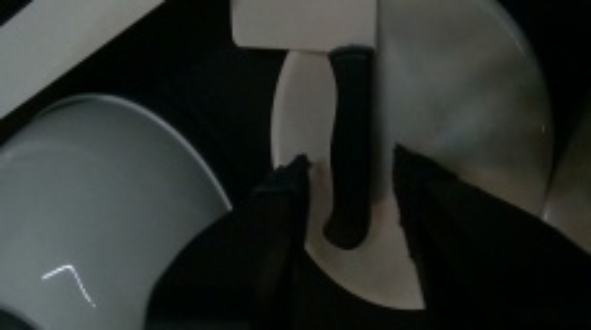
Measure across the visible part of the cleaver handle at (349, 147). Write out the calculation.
Physical span ≈ 1.4 cm
Endpoints: (331, 147), (370, 148)
Span in pixels = √((370 − 331)² + (148 − 147)²) = 39 px
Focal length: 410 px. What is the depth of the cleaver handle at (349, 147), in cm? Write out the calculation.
Depth = focal length × physical span / span in pixels = 410 × 1.4 / 39 = 14.7 cm
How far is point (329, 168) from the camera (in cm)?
15.8
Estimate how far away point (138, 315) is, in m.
0.131
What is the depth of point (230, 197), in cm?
16.5
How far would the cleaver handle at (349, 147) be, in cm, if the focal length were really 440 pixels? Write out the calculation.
Depth = focal length × physical span / span in pixels = 440 × 1.4 / 39 = 15.8 cm
